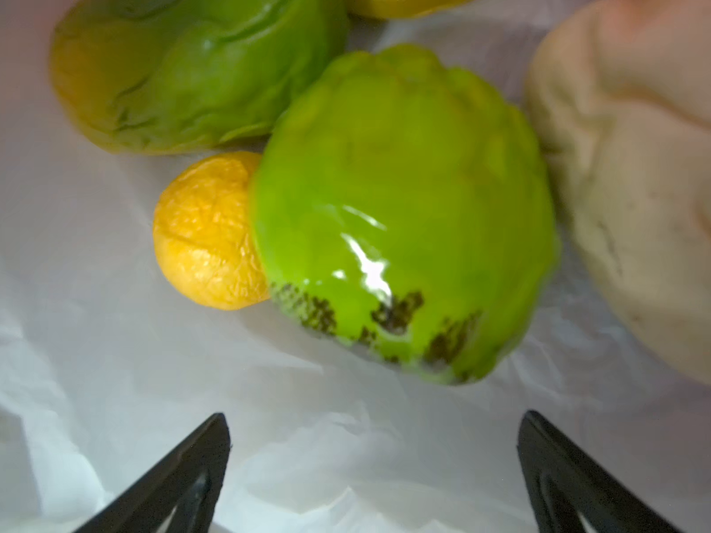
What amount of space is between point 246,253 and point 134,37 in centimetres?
7.9

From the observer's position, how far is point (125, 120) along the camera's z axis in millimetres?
116

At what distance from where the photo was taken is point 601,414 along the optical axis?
11.4cm

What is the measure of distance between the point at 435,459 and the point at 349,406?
47mm

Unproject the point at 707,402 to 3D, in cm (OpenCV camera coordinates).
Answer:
(12.6, 4.5, 10.1)

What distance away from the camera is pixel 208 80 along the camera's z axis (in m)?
0.102

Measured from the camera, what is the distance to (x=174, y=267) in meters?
0.120

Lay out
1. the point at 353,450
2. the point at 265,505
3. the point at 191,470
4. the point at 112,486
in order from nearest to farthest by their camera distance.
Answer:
1. the point at 191,470
2. the point at 353,450
3. the point at 265,505
4. the point at 112,486

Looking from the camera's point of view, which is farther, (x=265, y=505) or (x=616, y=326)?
(x=265, y=505)

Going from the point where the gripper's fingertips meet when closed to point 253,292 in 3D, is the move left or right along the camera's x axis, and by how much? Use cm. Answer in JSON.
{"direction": "left", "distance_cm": 4.5}

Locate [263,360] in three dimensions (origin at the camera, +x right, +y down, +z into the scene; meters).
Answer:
(-0.049, 0.047, 0.165)

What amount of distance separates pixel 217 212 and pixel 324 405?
0.339 feet

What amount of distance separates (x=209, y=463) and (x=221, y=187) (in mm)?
84

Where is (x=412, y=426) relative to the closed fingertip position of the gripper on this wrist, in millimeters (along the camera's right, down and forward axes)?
(22, 22, 47)

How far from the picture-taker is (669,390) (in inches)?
4.09

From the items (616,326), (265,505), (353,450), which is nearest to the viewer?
(616,326)

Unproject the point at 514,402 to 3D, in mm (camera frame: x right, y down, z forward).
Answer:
(68, 54, 124)

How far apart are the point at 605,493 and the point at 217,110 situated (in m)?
0.148

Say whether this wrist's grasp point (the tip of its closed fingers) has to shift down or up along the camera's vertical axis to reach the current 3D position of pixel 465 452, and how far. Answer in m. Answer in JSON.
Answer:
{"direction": "down", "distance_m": 0.031}

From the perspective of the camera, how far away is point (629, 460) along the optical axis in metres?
0.114

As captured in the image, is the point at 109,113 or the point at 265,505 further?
the point at 265,505

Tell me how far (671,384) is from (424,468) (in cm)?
10.5

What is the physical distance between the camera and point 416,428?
0.466 feet

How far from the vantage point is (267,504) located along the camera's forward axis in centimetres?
18.8

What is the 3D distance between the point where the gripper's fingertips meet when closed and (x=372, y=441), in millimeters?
66

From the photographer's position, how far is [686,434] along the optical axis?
0.105 meters

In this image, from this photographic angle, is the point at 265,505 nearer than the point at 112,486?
Yes
